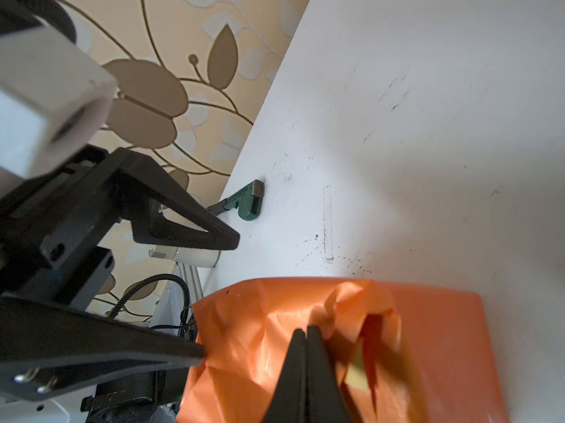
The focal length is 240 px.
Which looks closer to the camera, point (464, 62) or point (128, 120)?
point (464, 62)

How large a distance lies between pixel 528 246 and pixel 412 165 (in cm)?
10.3

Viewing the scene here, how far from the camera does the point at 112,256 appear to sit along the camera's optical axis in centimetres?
16.7

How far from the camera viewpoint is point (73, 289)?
0.474 feet

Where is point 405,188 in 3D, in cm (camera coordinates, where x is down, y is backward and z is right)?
(-2.0, -21.2, 11.6)

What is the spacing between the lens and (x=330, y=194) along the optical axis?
0.29 m

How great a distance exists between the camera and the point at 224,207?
1.622ft

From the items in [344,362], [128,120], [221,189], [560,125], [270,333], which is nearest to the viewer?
[344,362]

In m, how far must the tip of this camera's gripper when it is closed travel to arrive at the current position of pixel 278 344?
0.02

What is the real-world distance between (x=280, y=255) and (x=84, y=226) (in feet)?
0.77

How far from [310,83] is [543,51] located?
0.919 feet

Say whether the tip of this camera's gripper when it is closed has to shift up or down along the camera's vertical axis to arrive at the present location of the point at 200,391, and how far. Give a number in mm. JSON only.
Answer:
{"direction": "down", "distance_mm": 40}

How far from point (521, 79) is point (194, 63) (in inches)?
20.10

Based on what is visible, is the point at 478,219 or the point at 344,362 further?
the point at 478,219

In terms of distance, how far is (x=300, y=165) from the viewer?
1.136ft

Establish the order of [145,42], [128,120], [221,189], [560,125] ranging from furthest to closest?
[221,189] > [128,120] > [145,42] > [560,125]

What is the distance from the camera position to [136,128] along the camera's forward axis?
49.5cm

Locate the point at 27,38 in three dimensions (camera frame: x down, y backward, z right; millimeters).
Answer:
(-44, -70, -68)

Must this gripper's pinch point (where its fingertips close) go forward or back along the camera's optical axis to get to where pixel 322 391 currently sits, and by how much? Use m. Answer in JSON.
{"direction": "back", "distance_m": 0.029}

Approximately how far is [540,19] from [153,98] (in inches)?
21.81

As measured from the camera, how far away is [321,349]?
79mm

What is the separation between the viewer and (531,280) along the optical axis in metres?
0.13

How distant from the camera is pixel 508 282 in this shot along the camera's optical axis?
14.3 cm

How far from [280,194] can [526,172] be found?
280mm

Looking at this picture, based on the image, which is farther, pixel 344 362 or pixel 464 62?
pixel 464 62

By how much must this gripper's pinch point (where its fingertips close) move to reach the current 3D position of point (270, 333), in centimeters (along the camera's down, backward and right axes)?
(0.5, -1.8, -1.3)

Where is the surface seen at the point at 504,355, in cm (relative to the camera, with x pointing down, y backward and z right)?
(8.5, -13.8, 14.0)
